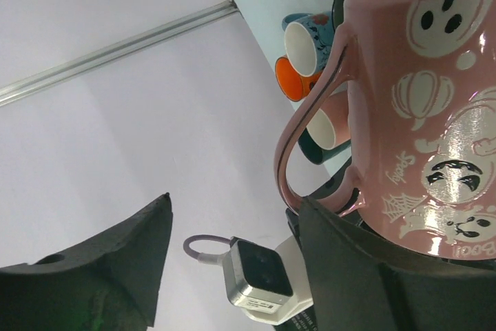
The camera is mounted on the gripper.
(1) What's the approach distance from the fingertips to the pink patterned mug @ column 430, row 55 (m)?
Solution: About 0.008 m along the axis.
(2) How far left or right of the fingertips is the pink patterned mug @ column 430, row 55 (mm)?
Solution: 65 mm right to line up with the pink patterned mug @ column 430, row 55.
